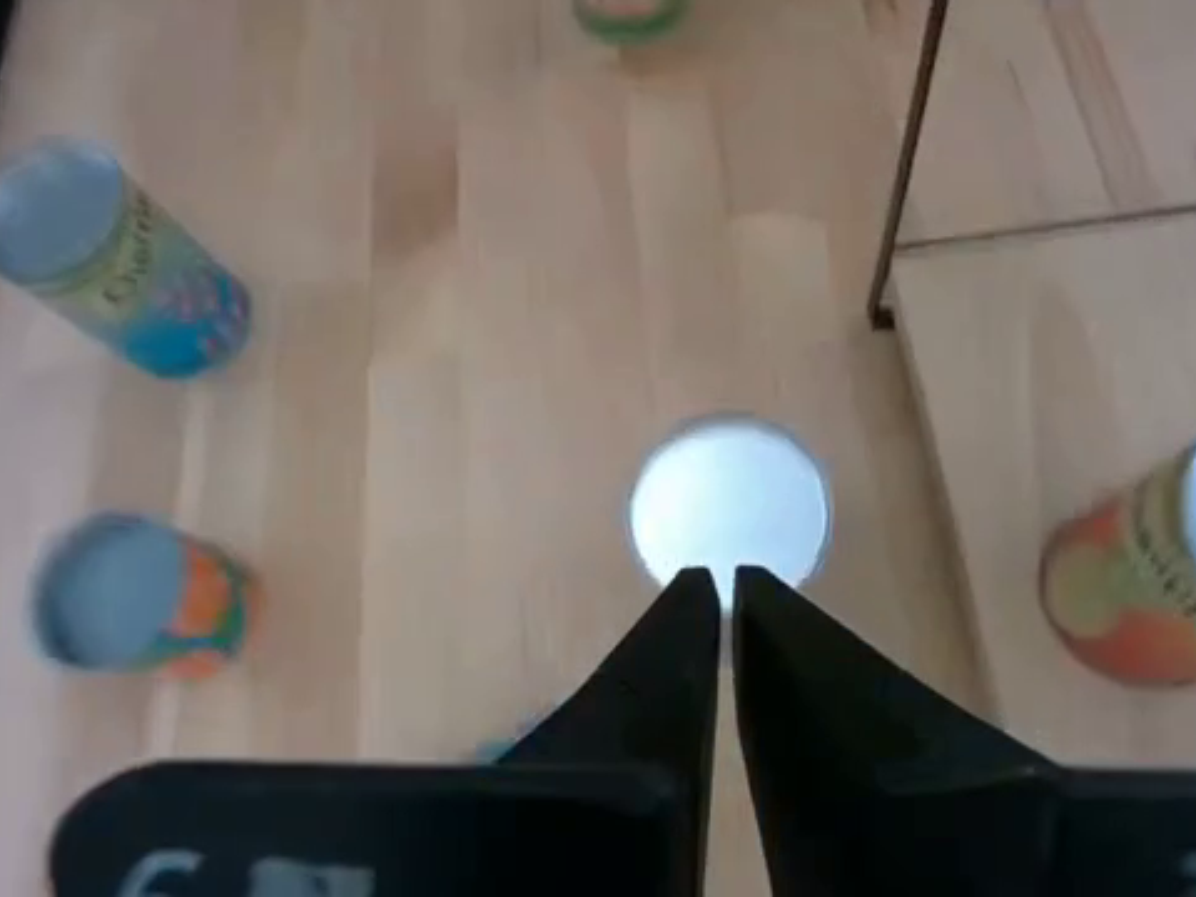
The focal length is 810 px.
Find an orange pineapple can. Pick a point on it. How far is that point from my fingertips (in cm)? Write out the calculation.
Where the fingertips would meet: pixel (717, 597), depth ≈ 11.0 cm
Orange pineapple can: pixel (145, 596), depth ≈ 31.3 cm
Ahead = object depth - fingertip depth = 31.3 - 11.0 = 20.3 cm
Right of the fingertips ≈ -20.5 cm
Down from the fingertips ≈ 3.6 cm
Total distance = √(ahead² + right² + down²) = √(20.3² + (-20.5)² + 3.6²) = 29.1 cm
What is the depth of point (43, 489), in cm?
39.7
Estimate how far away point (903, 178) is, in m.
0.316
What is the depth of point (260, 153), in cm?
46.1
